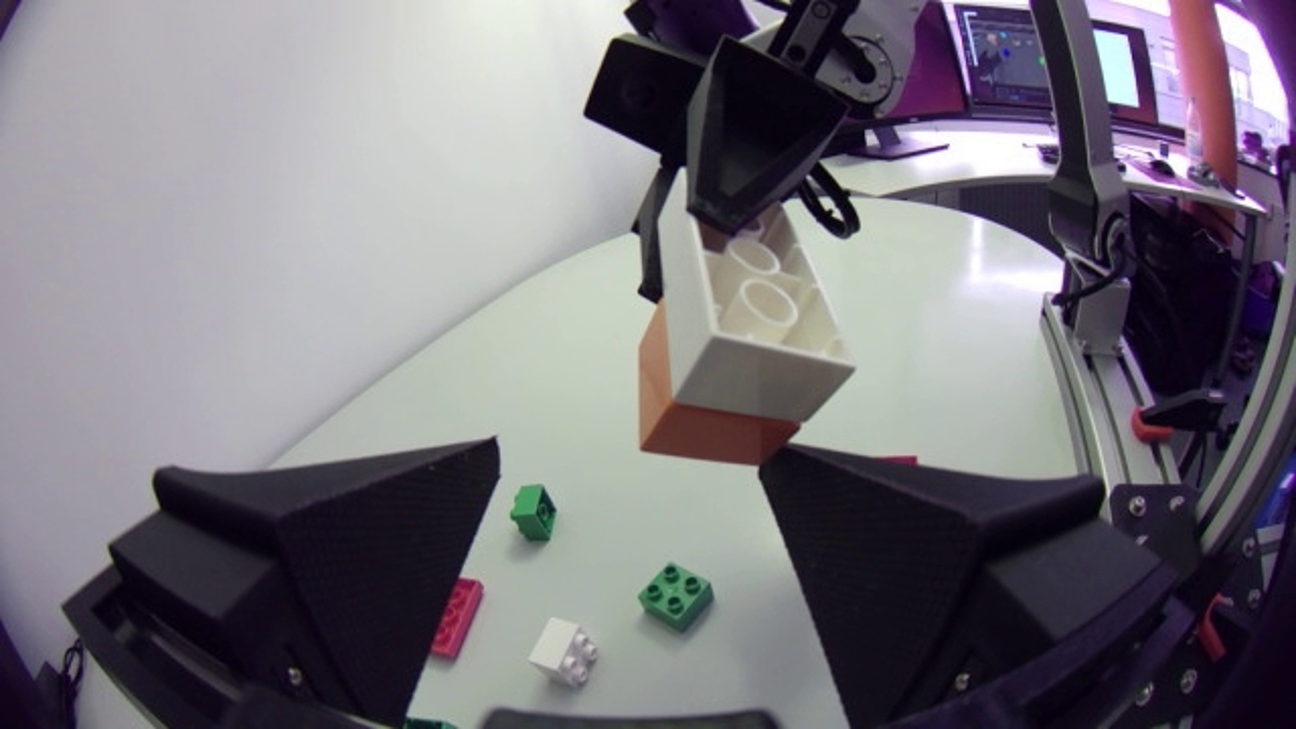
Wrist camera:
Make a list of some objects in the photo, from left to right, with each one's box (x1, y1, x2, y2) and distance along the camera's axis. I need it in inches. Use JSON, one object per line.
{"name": "red toy brick", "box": [431, 577, 484, 660], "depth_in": 10.4}
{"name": "green toy brick", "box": [510, 484, 557, 541], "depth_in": 12.0}
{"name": "green toy brick", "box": [638, 563, 713, 632], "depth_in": 9.0}
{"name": "computer monitor", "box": [838, 2, 968, 158], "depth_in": 42.4}

